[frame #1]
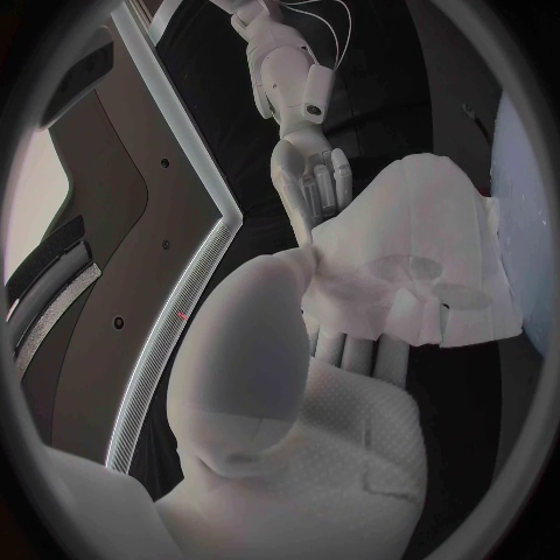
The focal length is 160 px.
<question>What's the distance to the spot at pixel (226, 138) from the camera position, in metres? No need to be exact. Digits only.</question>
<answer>1.16</answer>
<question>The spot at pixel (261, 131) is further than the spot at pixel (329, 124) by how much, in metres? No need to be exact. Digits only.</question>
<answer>0.18</answer>
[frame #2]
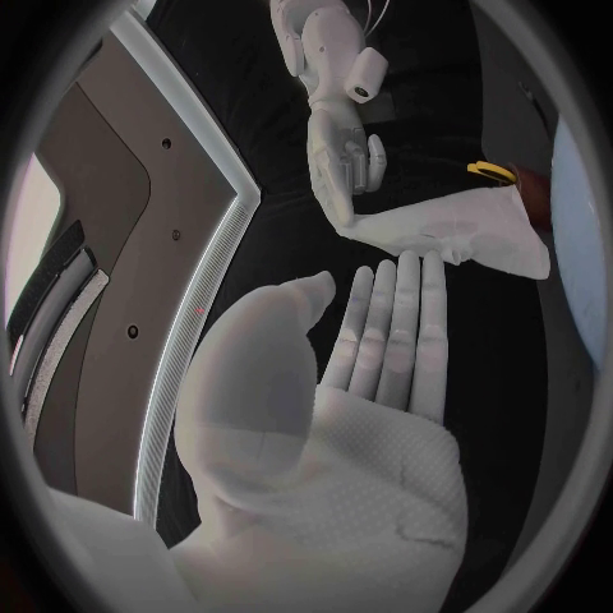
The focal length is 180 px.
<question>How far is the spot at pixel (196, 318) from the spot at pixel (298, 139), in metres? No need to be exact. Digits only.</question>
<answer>1.34</answer>
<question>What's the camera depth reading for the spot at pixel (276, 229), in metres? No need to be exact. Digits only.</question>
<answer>1.20</answer>
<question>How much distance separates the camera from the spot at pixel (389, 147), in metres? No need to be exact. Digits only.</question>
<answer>0.86</answer>
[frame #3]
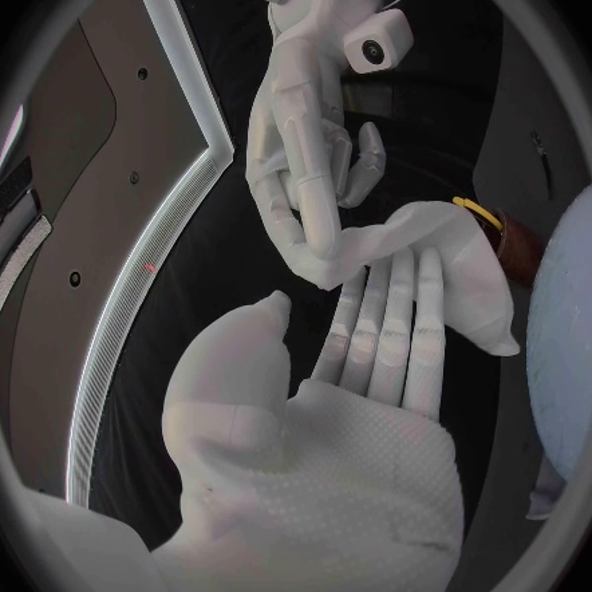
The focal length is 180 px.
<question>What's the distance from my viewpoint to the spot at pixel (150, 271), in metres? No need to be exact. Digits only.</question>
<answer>1.08</answer>
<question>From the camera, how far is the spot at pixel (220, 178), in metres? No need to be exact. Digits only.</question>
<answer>1.33</answer>
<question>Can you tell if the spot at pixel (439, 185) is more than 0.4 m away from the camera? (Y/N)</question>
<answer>Y</answer>
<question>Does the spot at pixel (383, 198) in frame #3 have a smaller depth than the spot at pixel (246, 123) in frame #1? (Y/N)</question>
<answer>Y</answer>
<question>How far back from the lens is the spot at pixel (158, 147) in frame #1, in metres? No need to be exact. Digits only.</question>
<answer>0.90</answer>
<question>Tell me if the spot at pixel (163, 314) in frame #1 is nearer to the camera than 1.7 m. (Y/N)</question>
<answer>Y</answer>
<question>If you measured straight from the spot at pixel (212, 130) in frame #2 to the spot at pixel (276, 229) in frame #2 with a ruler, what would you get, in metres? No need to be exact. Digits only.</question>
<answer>0.89</answer>
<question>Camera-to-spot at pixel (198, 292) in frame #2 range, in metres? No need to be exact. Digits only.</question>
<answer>1.22</answer>
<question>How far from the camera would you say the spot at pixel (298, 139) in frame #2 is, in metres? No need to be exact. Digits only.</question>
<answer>1.03</answer>
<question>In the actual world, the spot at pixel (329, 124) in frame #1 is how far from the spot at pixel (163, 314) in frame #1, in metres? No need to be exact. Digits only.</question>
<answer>1.73</answer>
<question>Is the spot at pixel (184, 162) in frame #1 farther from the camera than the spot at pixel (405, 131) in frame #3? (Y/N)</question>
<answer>Y</answer>
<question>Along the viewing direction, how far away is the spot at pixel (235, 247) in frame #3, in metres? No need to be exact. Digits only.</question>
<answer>0.97</answer>
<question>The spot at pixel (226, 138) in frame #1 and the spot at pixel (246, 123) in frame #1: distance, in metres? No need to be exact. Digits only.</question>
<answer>0.25</answer>
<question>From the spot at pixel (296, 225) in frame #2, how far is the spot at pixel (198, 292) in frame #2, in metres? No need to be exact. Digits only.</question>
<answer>0.87</answer>
